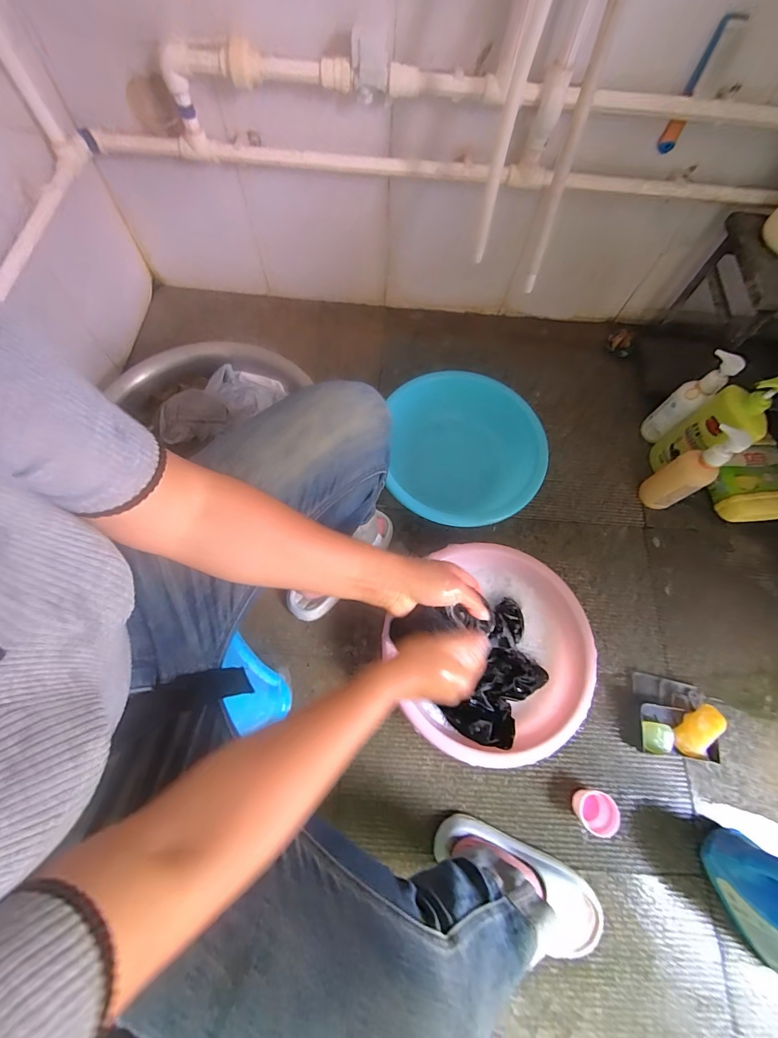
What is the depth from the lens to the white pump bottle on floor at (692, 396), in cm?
84.6
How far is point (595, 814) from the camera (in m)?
0.64
